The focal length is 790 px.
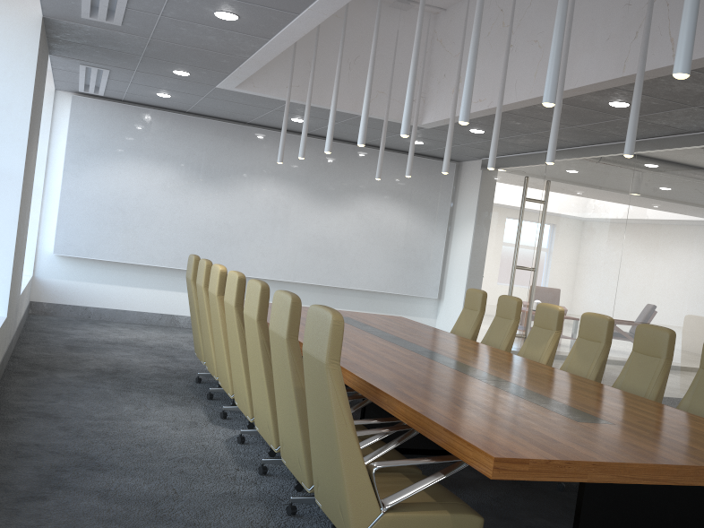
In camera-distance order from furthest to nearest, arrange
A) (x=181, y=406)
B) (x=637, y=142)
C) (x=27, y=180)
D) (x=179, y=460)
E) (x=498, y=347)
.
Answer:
(x=637, y=142)
(x=498, y=347)
(x=27, y=180)
(x=181, y=406)
(x=179, y=460)

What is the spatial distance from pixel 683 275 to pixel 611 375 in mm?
1650

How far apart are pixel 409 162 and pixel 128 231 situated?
17.5 feet

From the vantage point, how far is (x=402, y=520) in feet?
12.9

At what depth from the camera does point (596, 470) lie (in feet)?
12.1

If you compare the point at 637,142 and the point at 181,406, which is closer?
the point at 181,406

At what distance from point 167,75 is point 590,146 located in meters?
5.64

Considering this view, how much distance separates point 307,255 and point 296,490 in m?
8.32

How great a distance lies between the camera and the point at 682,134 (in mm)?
9142

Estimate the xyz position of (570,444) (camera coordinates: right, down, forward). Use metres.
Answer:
(1.09, 0.90, 3.97)

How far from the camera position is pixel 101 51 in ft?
29.2

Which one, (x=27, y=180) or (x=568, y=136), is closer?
(x=27, y=180)

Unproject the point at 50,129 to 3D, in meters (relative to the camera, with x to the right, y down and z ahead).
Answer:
(-4.66, -2.08, 12.32)

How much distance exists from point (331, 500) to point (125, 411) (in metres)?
3.52

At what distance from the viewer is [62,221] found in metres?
12.3

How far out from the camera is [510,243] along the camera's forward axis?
12.5 m

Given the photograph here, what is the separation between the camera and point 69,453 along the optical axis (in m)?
5.65

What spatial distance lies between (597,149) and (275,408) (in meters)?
6.96

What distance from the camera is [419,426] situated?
4.23 m

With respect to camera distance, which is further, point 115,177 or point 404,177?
point 404,177

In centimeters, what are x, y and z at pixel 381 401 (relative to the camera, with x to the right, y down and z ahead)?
(18, 83, 477)

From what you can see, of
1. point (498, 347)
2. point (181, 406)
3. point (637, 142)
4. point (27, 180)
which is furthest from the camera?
point (637, 142)

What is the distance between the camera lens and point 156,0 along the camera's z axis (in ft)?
21.4
